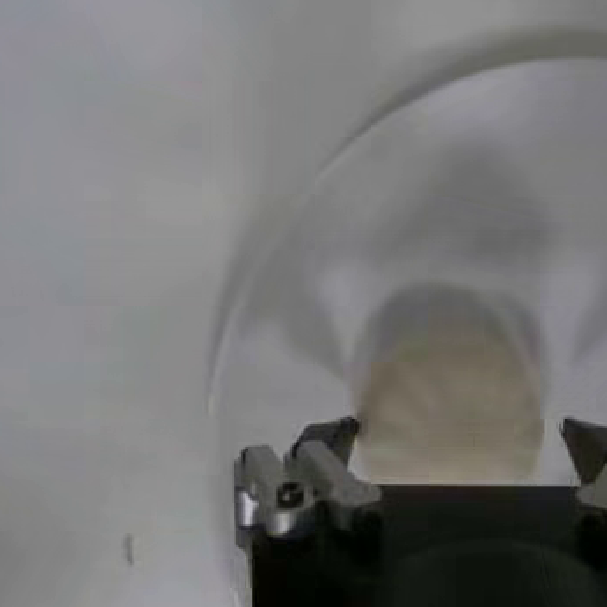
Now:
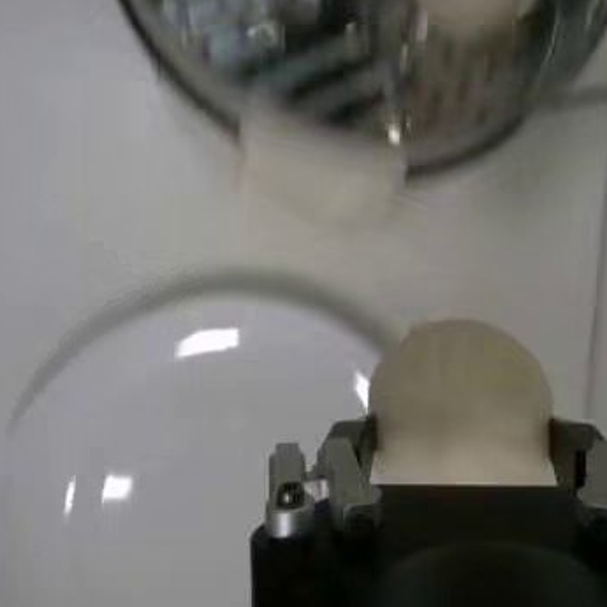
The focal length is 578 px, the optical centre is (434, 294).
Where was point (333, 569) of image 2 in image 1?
on the gripper
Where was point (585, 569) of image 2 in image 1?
on the gripper
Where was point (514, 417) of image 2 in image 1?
moved
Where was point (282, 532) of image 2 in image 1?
on the gripper
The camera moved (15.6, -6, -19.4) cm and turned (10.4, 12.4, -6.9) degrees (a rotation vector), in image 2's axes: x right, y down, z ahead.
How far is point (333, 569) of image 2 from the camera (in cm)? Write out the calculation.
In image 1: it moves with the camera, so can't triangulate
Depth ≈ 13.2 cm
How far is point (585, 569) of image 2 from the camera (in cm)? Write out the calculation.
In image 1: it moves with the camera, so can't triangulate
Depth ≈ 13.3 cm
